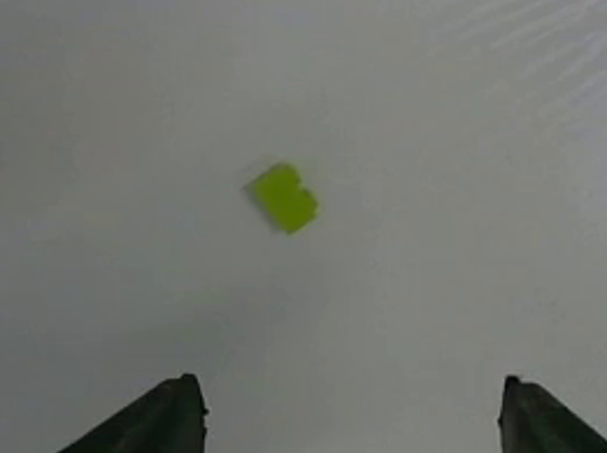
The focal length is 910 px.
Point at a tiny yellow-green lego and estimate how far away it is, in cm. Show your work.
Location: (280, 193)
Edge pixels: (265, 171), (305, 225)
Size in the image = sqrt((305 - 265)**2 + (225 - 171)**2) = 67 px
True size ~ 1.7 cm
Distance = focal length * true size / size in the image = 910 * 1.7 / 67 = 23.1 cm
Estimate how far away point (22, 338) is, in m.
0.244
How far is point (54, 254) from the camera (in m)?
0.237
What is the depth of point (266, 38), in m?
0.224
